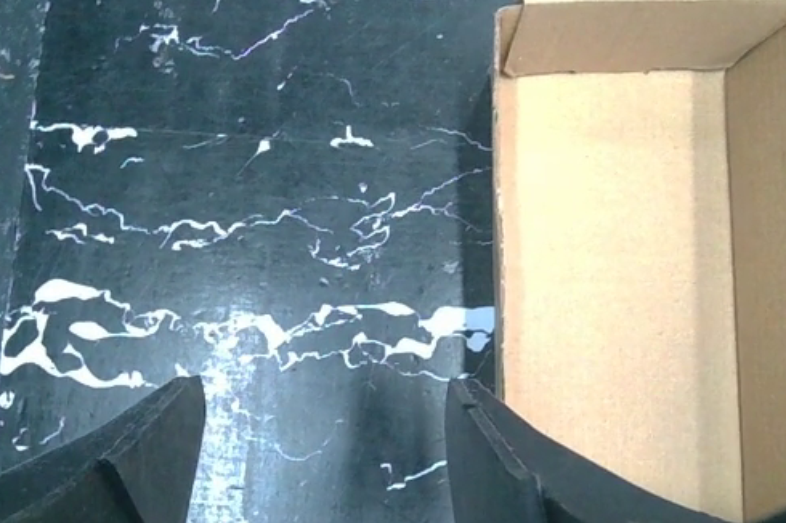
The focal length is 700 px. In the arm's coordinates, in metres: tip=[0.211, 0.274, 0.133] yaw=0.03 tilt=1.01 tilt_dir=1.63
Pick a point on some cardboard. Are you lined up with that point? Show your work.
Cardboard: at (767, 145)
Where the gripper would land if lowered straight down: (345, 400)
Offset right in the image ≈ 0.149 m
Offset up in the image ≈ 0.088 m
Image right, in the arm's axes = (cos(yaw), sin(yaw)) = (cos(0.03), sin(0.03)) = (1.000, 0.030)
Image up, in the arm's axes = (-sin(yaw), cos(yaw)) = (-0.030, 1.000)
Move = offset right × image right + offset up × image up = 0.149 × (1.000, 0.030) + 0.088 × (-0.030, 1.000) = (0.146, 0.092) m
Goal = tip + move = (0.211, 0.274) + (0.146, 0.092) = (0.357, 0.366) m
Length of the move = √(0.146² + 0.092²) = 0.173 m
Lined up (within 0.02 m)? 0.173 ≥ 0.02, so no
